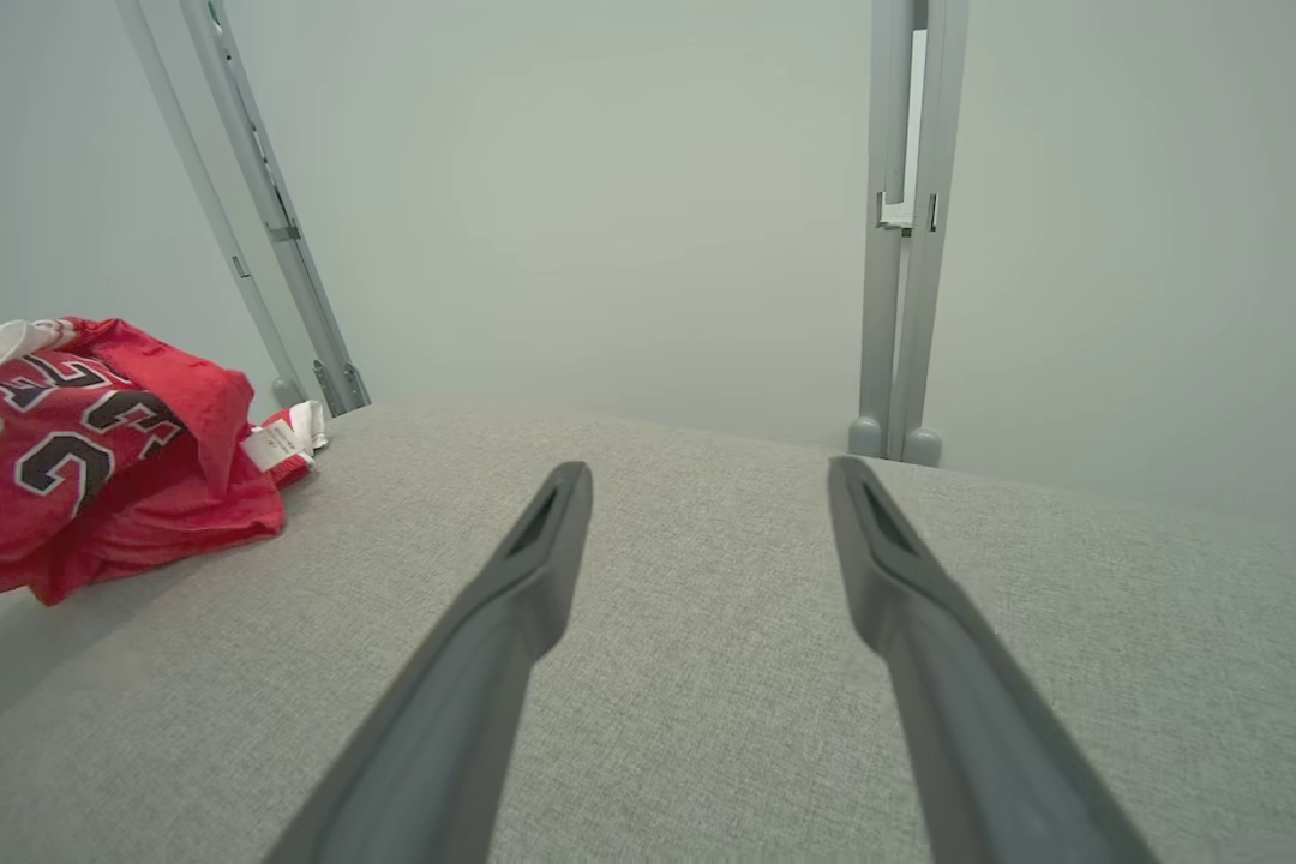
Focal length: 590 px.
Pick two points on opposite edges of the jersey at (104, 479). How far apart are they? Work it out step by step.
Real size ~ 17.4 cm
Opposite edges: (104, 319), (104, 580)
Apparent size = 580 - 319 = 261 px
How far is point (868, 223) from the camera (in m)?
0.632
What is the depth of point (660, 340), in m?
0.823
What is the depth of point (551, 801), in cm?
22.3
